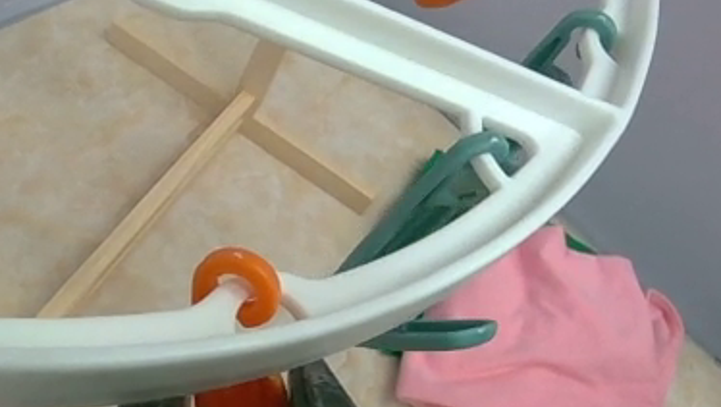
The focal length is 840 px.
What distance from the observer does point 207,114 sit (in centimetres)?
72.0

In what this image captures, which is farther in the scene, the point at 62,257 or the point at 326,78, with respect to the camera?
the point at 326,78

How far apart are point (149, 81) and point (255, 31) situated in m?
0.599

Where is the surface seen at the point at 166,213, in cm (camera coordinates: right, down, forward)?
(-15.3, 0.8, 64.3)

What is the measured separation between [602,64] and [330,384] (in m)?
0.101

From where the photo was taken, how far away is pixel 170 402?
11.1 centimetres

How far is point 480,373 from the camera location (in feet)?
2.106

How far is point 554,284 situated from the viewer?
2.283 ft

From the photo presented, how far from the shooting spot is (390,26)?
148 millimetres

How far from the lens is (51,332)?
92 mm

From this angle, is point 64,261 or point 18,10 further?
point 18,10

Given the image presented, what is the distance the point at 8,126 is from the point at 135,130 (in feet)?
0.337

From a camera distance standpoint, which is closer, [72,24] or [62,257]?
[62,257]

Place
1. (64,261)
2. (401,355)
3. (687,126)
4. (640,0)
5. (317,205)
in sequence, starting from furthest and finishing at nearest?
(687,126), (317,205), (401,355), (64,261), (640,0)

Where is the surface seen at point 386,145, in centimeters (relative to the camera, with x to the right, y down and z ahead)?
(2.1, -5.3, 79.0)

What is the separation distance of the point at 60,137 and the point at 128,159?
0.184 ft

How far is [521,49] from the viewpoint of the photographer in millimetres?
849

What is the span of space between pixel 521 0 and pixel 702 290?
1.076 feet

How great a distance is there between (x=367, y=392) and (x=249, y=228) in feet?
0.526

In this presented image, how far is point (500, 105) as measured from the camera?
0.160 metres

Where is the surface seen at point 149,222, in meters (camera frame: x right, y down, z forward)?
(-0.157, 0.014, 0.601)

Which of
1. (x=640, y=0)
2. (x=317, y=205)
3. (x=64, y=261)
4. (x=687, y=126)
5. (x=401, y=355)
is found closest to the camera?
(x=640, y=0)

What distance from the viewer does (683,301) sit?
34.29 inches
